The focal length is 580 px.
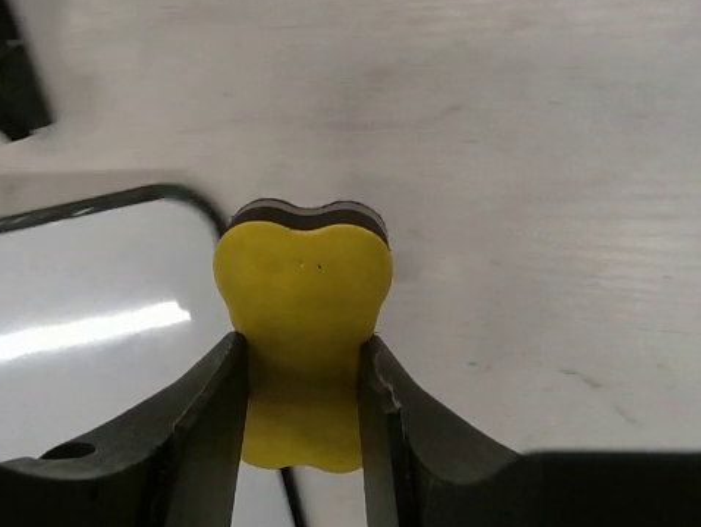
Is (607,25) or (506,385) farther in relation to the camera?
(506,385)

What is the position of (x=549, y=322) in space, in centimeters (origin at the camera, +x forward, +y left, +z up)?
(22.2, -7.6, -2.3)

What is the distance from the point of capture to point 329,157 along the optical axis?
218 mm

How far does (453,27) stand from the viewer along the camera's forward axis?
0.195 m

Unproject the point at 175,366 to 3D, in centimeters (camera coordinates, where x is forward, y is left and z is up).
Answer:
(26.4, 8.2, -4.8)

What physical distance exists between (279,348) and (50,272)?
0.176m

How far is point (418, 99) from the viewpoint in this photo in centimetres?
20.5

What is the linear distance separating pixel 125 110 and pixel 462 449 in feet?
0.665

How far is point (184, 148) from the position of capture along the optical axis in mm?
228

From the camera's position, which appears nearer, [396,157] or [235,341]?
[235,341]

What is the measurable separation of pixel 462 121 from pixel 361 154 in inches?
1.50

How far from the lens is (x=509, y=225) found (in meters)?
0.213

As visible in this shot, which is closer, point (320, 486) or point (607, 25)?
point (607, 25)

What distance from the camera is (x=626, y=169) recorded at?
0.199 meters

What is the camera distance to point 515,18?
191 mm

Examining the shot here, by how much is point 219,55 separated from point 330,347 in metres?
0.131

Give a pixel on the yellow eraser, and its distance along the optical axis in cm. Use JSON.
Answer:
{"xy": [302, 307], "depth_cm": 13.1}

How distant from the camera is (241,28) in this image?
209 millimetres
